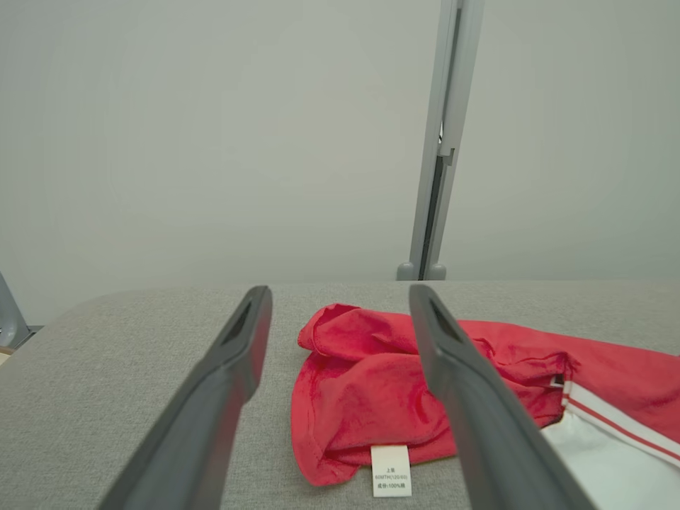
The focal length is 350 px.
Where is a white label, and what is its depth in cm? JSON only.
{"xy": [391, 468], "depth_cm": 23.3}
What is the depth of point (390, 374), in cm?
24.9
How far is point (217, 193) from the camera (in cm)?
72.7
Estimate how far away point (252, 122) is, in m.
0.67
